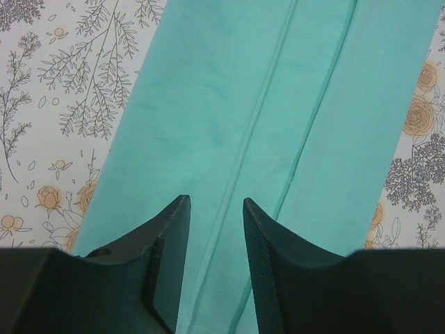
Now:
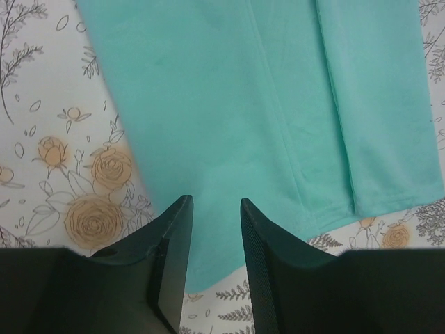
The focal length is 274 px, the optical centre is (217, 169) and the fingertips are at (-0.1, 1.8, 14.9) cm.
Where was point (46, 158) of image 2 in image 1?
[45, 203]
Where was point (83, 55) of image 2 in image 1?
[60, 120]
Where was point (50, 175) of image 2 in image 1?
[49, 215]
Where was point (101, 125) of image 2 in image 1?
[82, 169]
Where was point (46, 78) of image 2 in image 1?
[36, 144]
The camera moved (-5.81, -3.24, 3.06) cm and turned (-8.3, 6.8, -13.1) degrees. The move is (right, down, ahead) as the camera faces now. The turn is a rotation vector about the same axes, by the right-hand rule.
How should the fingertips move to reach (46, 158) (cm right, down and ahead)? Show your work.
In image 1: (45, 203)
Lens distortion: small
Without the rotation = (45, 203) rotated by (8.3, -6.8, 13.1) degrees = (-4, 117)
Shift in x = -4 - 46 = -50 px
Pixels from centre = -4 - 217 = -221 px
Depth = (focal length × move right - pixels from centre × move ahead) / shift = (274 × (-5.81) - (-221) × 3.06) / (-50) = (-1591.94 - (-676.26)) / (-50) = -915.68 / (-50) = 18.3 cm
Right of the camera = (x - centre x) × depth / focal length = (46 - 217) × 18.3 / 274 = -11.4 cm
Down from the camera = (y - centre y) × depth / focal length = (158 - 169) × 18.3 / 274 = -0.7 cm
From the fingertips = (right, down, depth) - fingertips = (-11.4, -0.7, 18.3) - (-0.1, 1.8, 14.9) = (-11.3, -2.5, 3.4) cm
Between the fingers? no
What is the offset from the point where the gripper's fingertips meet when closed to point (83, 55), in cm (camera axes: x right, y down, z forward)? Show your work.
In image 1: (60, 120)
Lens distortion: small
Without the rotation = (60, 120) rotated by (8.3, -6.8, 13.1) degrees = (27, 29)
Shift in x = 27 - 83 = -56 px
Pixels from centre = 27 - 217 = -190 px
Depth = (focal length × move right - pixels from centre × move ahead) / shift = (274 × (-5.81) - (-190) × 3.06) / (-56) = (-1591.94 - (-581.4)) / (-56) = -1010.54 / (-56) = 18.0 cm
Right of the camera = (x - centre x) × depth / focal length = (83 - 217) × 18.0 / 274 = -8.8 cm
Down from the camera = (y - centre y) × depth / focal length = (55 - 169) × 18.0 / 274 = -7.5 cm
From the fingertips = (right, down, depth) - fingertips = (-8.8, -7.5, 18.0) - (-0.1, 1.8, 14.9) = (-8.7, -9.3, 3.1) cm
Between the fingers? no
